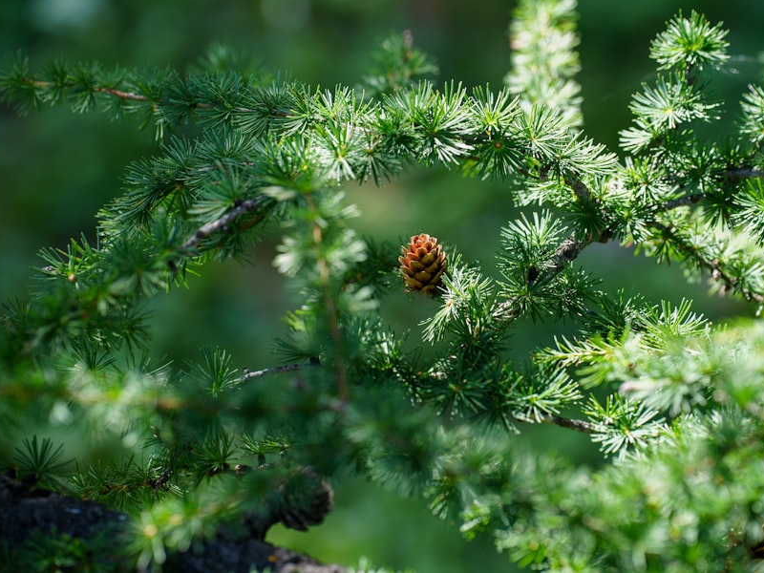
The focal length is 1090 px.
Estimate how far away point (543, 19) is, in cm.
63.1
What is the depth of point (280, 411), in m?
0.42
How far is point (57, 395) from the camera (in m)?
0.41
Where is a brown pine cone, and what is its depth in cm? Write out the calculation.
Location: (423, 265)
Endpoints: (421, 234), (425, 293)
Apparent size = √((425 - 421)² + (293 - 234)²) = 59 px
Actual size ≈ 2.9 cm
Depth = focal length · actual size / apparent size = 1090 · 2.9 / 59 = 53.6 cm
